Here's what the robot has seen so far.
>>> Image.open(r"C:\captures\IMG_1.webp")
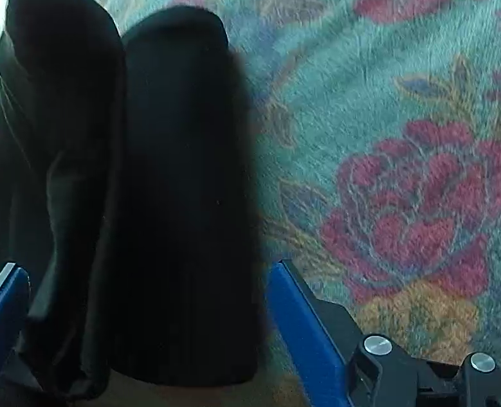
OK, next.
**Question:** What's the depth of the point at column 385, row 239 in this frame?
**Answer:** 14.8 cm

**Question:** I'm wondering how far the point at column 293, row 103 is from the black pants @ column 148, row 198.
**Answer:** 8.5 cm

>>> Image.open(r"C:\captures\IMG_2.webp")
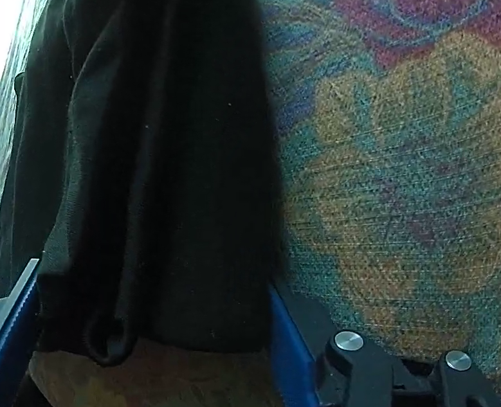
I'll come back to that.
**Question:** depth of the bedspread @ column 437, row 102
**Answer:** 9.6 cm

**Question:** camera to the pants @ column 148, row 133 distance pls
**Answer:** 12.1 cm

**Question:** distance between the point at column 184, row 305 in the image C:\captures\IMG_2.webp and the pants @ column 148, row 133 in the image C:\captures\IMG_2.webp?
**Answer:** 5.5 cm

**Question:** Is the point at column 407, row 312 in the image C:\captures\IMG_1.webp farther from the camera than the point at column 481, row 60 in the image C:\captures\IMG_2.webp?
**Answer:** yep

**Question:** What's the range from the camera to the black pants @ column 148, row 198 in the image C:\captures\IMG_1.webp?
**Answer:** 19.3 cm

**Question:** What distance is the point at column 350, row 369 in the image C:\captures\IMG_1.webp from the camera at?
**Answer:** 8.2 cm

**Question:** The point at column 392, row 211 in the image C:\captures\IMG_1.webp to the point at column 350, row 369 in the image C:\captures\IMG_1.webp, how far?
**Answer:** 7.9 cm

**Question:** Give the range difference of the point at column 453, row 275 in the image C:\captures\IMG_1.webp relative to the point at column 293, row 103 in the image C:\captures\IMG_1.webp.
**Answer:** -5.4 cm

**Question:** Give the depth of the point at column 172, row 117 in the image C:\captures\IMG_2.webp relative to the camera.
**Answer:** 12.3 cm

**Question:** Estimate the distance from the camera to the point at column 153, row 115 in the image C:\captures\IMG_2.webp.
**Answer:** 12.1 cm

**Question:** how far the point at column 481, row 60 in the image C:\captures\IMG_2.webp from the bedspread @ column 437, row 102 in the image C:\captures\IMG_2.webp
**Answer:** 1.7 cm

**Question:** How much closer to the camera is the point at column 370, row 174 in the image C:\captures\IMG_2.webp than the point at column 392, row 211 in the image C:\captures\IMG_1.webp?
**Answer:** 3.5 cm

